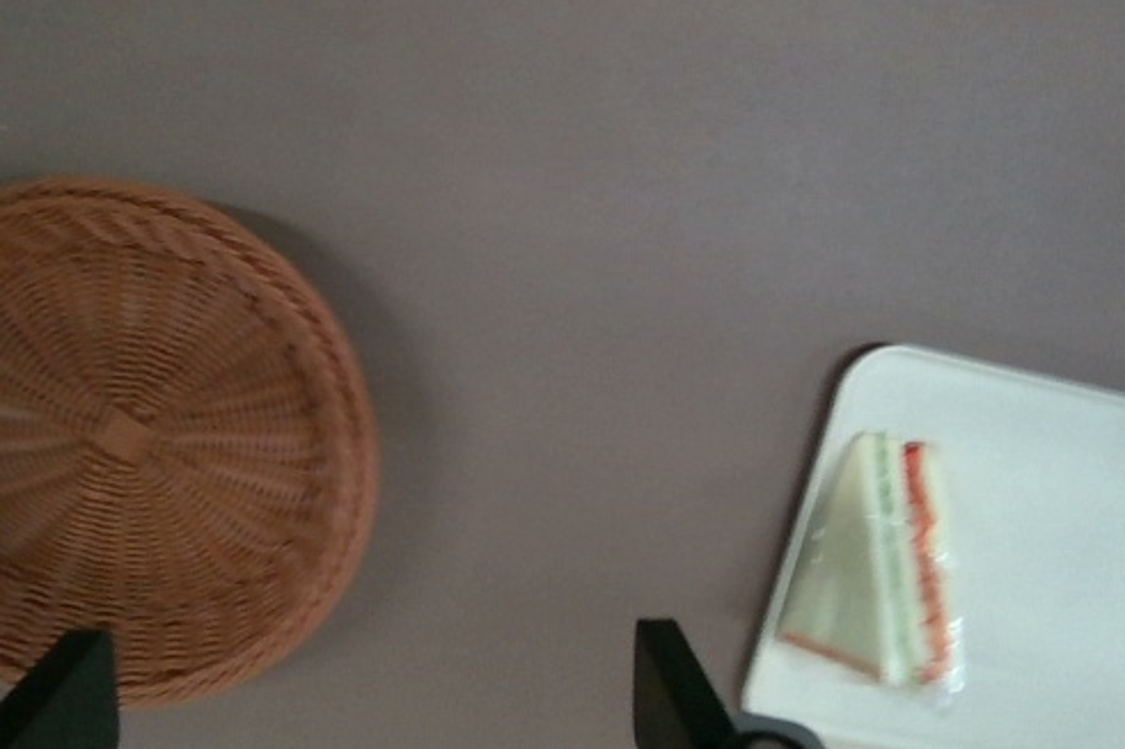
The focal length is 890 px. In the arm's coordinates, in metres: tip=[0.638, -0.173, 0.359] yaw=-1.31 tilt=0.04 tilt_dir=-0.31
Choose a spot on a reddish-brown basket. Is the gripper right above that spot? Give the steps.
Reddish-brown basket: at (99, 415)
Going straight down, the gripper lands at: (464, 337)
Offset right in the picture ~ -0.210 m
Offset up in the picture ~ -0.040 m
Picture right, in the arm's axes = (cos(yaw), sin(yaw)) = (cos(-1.31), sin(-1.31)) = (0.258, -0.966)
Picture up, in the arm's axes = (-sin(yaw), cos(yaw)) = (0.966, 0.258)
Move = offset right * picture right + offset up * picture up = -0.210 * (0.258, -0.966) + (-0.040) * (0.966, 0.258) = (-0.093, 0.193) m
New position = tip + move = (0.638, -0.173) + (-0.093, 0.193) = (0.545, 0.020) m
Length of the move = sqrt((-0.093)**2 + 0.193**2) = 0.214 m
Lined up (within 0.02 m)? 0.214 >= 0.02, so no
